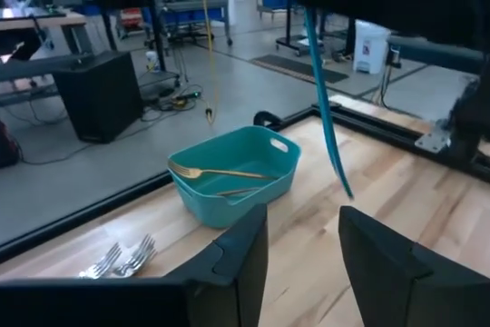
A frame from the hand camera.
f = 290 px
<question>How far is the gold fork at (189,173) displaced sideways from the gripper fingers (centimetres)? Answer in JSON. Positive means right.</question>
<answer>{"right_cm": -15.8}</answer>
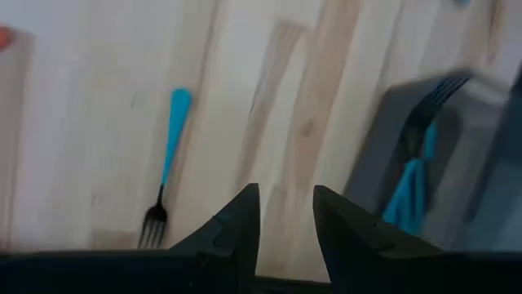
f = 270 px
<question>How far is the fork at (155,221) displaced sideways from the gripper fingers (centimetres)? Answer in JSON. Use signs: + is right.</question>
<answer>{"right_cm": -12.3}</answer>
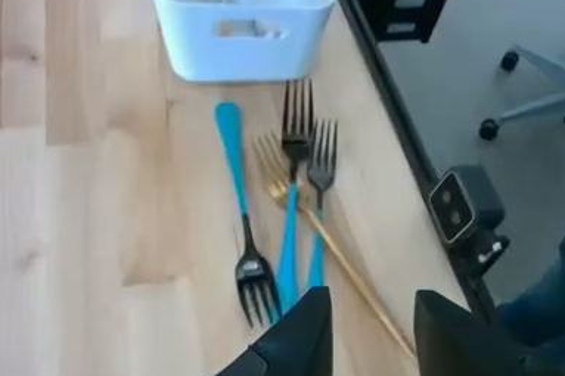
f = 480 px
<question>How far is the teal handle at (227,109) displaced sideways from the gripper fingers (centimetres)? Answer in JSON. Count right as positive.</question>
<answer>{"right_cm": -9.7}</answer>
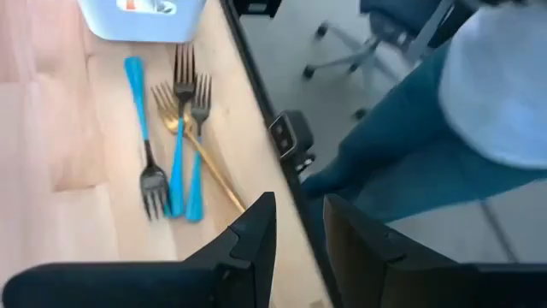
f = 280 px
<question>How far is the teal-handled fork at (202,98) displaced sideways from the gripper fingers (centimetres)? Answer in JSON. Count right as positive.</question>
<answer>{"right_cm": -10.2}</answer>
